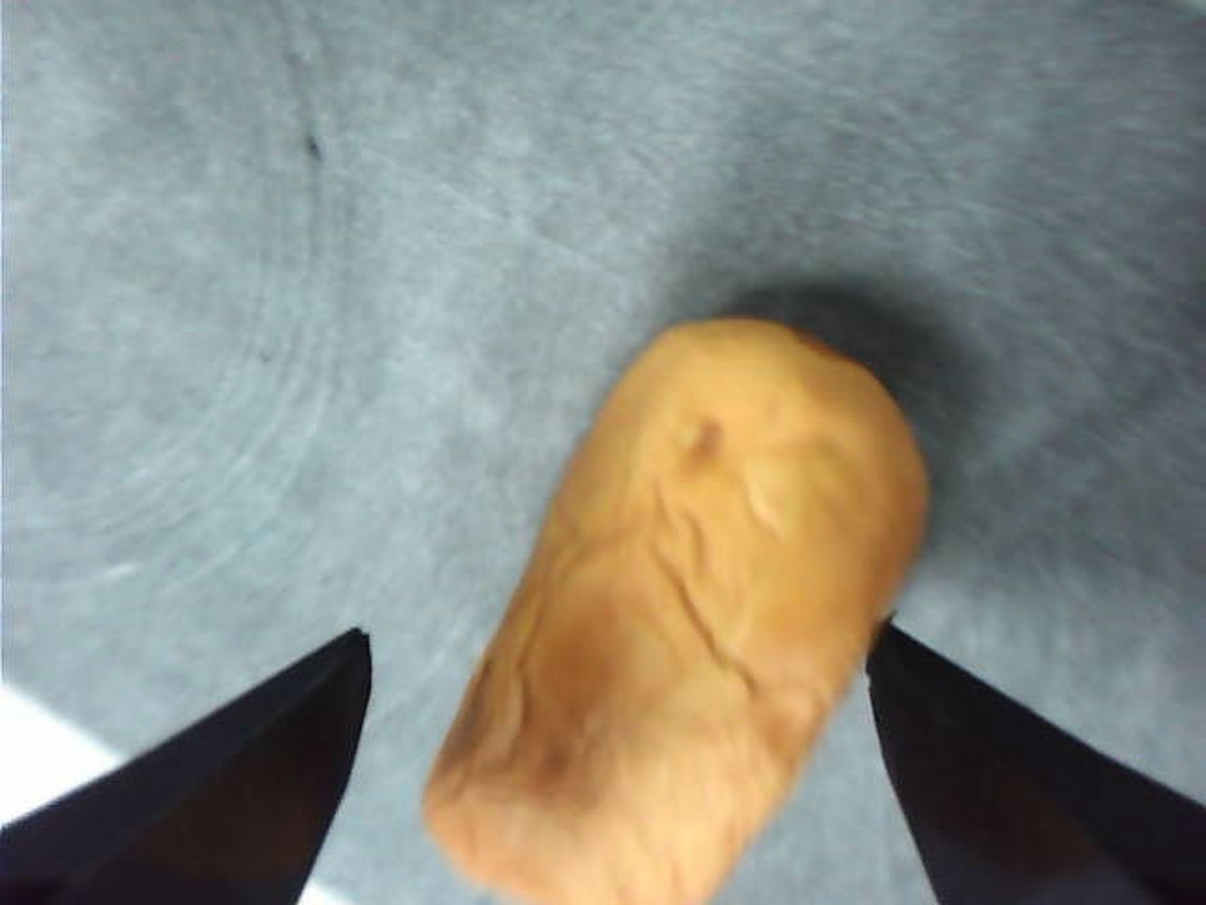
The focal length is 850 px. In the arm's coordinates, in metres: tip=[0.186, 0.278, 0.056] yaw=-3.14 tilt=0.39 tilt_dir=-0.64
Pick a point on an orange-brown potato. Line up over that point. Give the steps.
Orange-brown potato: at (730, 536)
Going straight down, the gripper lands at: (625, 653)
Offset right in the picture ~ 0.017 m
Offset up in the picture ~ 0.022 m
Picture right, in the arm's axes = (cos(yaw), sin(yaw)) = (cos(-3.14), sin(-3.14)) = (-1.000, -0.002)
Picture up, in the arm's axes = (-sin(yaw), cos(yaw)) = (0.002, -1.000)
Move = offset right * picture right + offset up * picture up = 0.017 * (-1.000, -0.002) + 0.022 * (0.002, -1.000) = (-0.017, -0.022) m
Target = tip + move = (0.186, 0.278) + (-0.017, -0.022) = (0.169, 0.256) m
Length of the move = sqrt((-0.017)**2 + (-0.022)**2) = 0.028 m
Lined up to begin with (within 0.02 m)? 0.028 >= 0.02, so no
